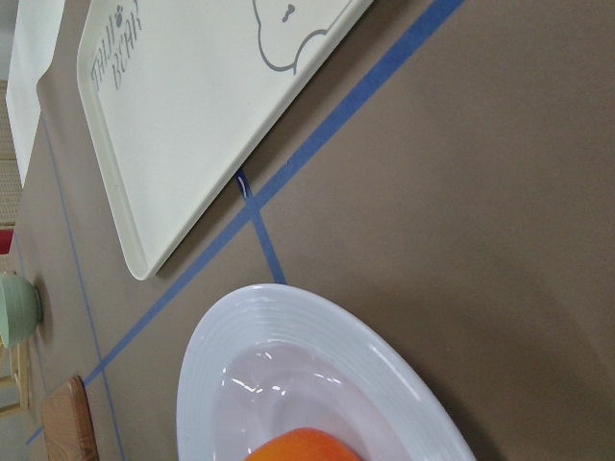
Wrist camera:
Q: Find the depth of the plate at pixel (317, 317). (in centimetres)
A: 18.5 cm
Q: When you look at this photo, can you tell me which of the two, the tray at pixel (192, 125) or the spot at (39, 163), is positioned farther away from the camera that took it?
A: the spot at (39, 163)
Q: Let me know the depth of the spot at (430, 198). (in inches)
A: 7.1 in
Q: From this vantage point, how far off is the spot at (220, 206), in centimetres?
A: 30.3 cm
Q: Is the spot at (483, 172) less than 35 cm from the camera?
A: yep
